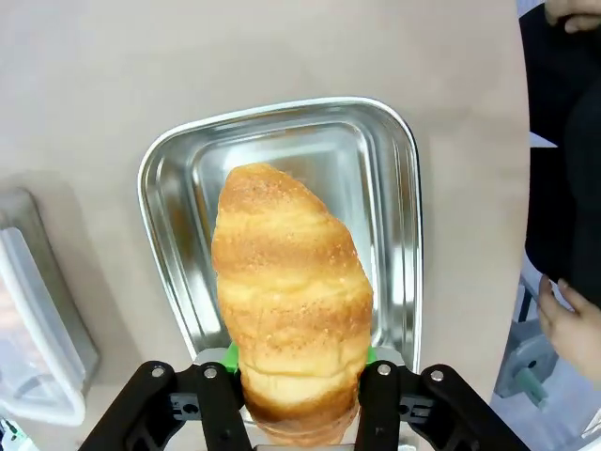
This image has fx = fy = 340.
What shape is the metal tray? Rectangular
The bread near <292, 302> vs the spot at pixel <64, 113>: is the first one nearer the camera? yes
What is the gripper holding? The gripper is holding a golden-brown piece of bread.
is the spot at pixel <93, 298> nearer to camera compared to the spot at pixel <132, 69> no
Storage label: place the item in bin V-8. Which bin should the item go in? Bin V-8
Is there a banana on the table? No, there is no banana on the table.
